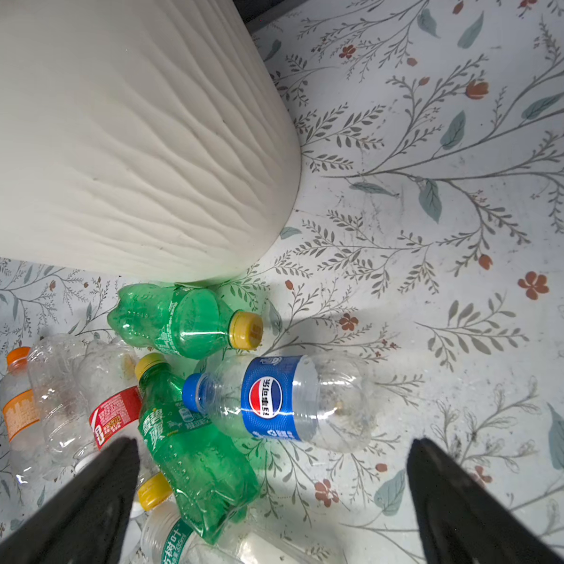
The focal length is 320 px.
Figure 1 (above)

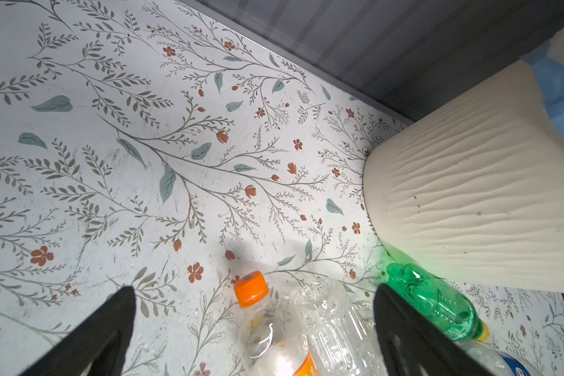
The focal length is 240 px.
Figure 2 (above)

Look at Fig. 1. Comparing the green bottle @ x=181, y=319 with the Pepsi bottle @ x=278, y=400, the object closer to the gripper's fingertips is the Pepsi bottle.
